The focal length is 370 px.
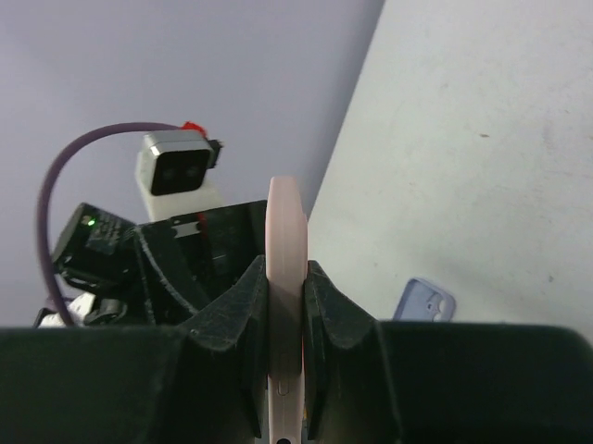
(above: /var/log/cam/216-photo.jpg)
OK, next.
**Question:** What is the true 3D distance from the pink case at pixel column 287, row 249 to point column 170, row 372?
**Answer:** roughly 7.9 cm

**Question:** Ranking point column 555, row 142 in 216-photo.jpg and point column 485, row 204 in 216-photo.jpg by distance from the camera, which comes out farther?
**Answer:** Point column 485, row 204 in 216-photo.jpg is more distant.

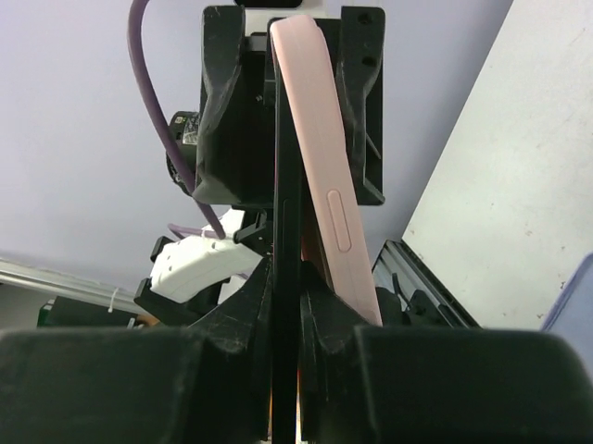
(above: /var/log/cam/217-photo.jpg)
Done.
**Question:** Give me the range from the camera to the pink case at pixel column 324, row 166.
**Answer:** Somewhere near 10.2 cm.

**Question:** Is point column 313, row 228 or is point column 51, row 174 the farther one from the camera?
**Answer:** It's point column 51, row 174.

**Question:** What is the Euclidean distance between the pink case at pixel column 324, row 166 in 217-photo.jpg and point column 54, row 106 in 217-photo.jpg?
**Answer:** I'd say 72.6 cm.

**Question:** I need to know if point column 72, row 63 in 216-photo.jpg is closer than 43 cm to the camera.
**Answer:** no

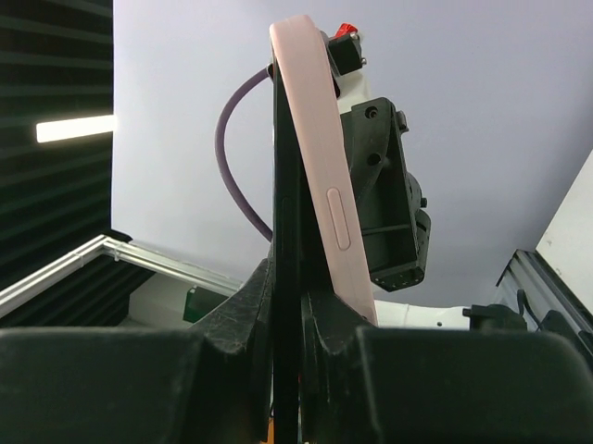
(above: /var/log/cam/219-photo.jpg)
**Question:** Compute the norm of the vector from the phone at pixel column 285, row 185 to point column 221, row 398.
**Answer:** Estimated: 6.9 cm.

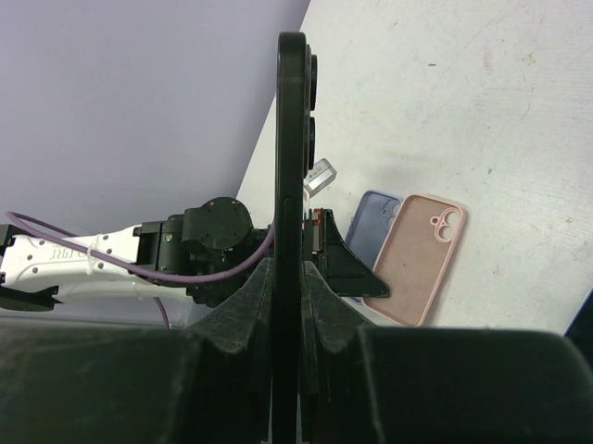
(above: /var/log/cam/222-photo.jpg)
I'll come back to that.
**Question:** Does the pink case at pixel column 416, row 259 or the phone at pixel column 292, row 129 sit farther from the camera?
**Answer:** The more distant is the pink case.

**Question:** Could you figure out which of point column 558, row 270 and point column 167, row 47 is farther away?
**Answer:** Point column 167, row 47 is further.

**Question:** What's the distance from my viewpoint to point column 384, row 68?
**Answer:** I'd estimate 55.8 cm.

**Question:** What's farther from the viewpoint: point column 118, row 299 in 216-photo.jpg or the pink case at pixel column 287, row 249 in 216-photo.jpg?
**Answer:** Looks like point column 118, row 299 in 216-photo.jpg.

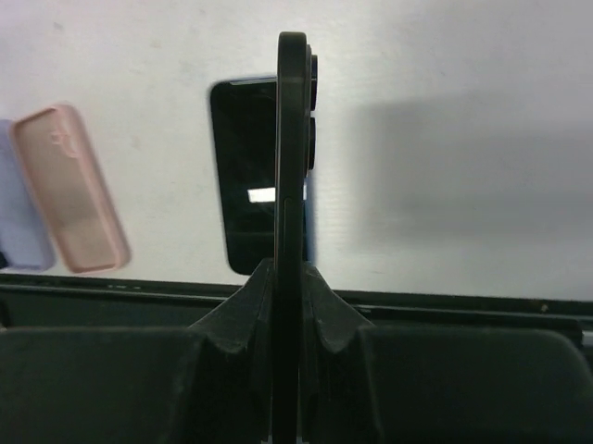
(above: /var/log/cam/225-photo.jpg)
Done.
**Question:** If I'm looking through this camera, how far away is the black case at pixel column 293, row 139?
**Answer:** Depth: 10.1 cm.

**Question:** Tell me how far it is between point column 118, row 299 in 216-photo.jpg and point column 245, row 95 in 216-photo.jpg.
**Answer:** Estimated: 53.5 cm.

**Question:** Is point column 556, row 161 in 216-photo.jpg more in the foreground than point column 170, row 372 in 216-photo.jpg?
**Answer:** no

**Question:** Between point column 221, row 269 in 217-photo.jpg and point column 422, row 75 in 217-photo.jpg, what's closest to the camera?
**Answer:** Point column 221, row 269 in 217-photo.jpg is nearer the lens.

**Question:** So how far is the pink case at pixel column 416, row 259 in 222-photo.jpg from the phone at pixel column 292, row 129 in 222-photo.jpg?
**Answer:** 37.4 cm

